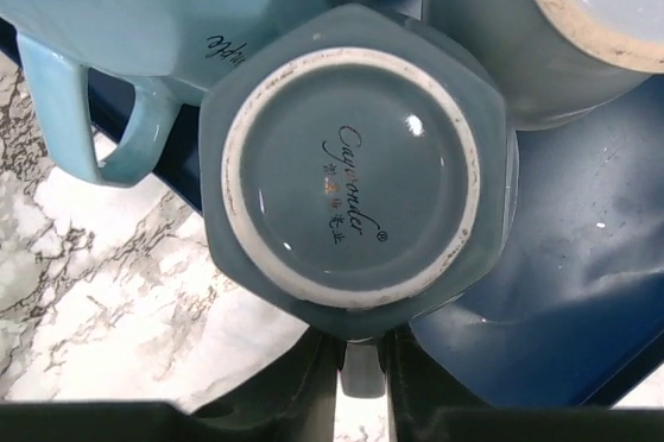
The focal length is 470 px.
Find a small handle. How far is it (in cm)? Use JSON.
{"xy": [56, 79], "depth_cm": 10.9}
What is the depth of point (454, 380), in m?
0.089
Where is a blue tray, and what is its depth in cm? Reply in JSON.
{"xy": [634, 242], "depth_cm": 20.1}
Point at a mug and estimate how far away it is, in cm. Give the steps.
Position in the image: (360, 144)
Endpoints: (211, 253), (500, 94)
Span in pixels = √((500 - 211)² + (253 - 94)²) = 330 px
Actual span ≈ 6.2 cm
Depth = focal length × actual span / span in pixels = 470 × 6.2 / 330 = 8.8 cm
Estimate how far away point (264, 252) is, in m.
0.087
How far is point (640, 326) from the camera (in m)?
0.209
